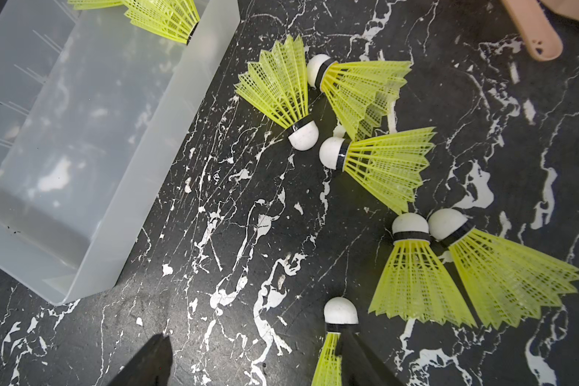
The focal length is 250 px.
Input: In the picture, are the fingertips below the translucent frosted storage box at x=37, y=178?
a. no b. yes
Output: b
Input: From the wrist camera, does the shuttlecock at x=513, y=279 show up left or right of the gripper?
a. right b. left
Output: a
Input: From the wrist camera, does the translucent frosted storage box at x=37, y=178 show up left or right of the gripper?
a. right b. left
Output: b
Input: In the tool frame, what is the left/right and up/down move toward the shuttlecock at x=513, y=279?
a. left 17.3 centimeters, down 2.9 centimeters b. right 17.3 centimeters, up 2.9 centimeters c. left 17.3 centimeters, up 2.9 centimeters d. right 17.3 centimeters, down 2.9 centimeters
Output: d
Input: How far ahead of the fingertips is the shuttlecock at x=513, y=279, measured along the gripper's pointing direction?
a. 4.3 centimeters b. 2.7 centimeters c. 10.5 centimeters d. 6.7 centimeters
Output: d
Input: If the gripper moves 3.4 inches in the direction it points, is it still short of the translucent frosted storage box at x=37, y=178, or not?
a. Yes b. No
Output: a
